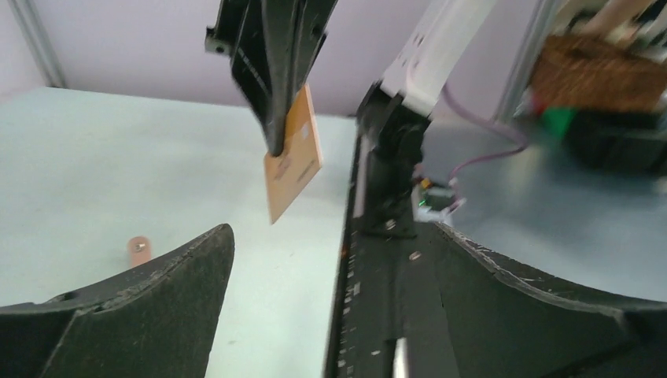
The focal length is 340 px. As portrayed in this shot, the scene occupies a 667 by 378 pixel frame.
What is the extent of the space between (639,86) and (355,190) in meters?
0.512

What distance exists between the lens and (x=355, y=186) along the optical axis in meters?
0.520

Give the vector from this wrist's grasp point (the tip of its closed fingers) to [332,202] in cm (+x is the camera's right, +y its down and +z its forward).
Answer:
(-0.3, 0.0, 33.6)

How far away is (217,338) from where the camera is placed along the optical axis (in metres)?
0.315

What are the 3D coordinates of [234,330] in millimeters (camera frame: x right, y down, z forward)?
(-96, 134, 323)

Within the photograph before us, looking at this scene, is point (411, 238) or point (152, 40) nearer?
point (411, 238)

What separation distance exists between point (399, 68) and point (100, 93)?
685 millimetres

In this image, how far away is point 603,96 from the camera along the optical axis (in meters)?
0.579

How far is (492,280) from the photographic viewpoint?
8.9 centimetres

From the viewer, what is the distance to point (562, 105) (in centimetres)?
60.1

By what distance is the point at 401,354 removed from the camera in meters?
0.311

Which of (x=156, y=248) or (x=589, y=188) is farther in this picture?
(x=589, y=188)

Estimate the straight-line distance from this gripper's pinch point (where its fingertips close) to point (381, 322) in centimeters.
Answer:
22.5

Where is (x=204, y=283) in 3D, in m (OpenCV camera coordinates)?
(-0.044, 0.031, 0.112)

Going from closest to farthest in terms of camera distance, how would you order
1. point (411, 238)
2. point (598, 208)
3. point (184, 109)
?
point (411, 238) < point (598, 208) < point (184, 109)

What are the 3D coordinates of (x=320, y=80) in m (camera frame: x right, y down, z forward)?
(-0.032, -0.237, 0.731)

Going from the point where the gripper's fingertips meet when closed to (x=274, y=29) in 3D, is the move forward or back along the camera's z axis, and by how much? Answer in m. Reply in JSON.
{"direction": "forward", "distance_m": 0.053}

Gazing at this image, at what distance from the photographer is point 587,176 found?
59.1 cm

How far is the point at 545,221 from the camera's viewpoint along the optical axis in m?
0.481

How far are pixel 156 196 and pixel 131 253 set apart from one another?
0.130 metres

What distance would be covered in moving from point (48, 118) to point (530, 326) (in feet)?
2.705

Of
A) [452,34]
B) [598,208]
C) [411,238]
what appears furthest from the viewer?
[598,208]

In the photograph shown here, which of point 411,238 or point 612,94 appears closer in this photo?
point 411,238

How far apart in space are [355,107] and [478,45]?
274 mm

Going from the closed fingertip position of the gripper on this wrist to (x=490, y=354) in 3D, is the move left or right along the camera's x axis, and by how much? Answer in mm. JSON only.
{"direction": "right", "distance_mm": 44}

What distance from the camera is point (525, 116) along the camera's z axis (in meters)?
0.785

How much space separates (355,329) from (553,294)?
0.927 ft
